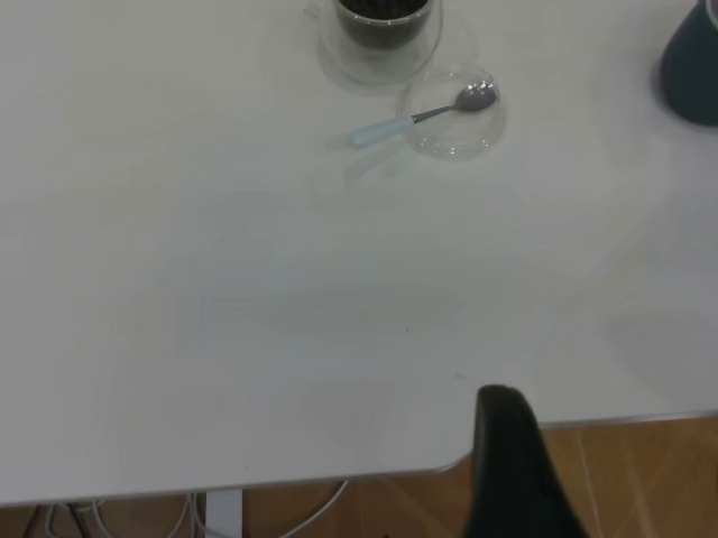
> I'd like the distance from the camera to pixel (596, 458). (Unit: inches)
I'd estimate 49.4 in.
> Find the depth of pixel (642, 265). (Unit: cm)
52.3 cm, roughly.
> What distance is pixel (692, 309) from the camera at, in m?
0.508 m from the camera.
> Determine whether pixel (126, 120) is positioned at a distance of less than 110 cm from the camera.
Yes
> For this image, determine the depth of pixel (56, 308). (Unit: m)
Looks like 0.503 m.
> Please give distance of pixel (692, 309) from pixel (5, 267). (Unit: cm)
Around 50.8 cm, point to point.
